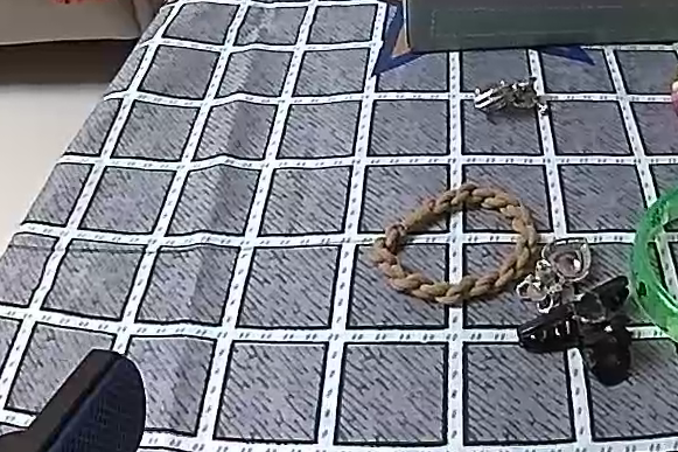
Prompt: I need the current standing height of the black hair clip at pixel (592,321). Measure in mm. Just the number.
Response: 16

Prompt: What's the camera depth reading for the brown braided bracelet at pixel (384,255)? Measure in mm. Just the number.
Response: 253

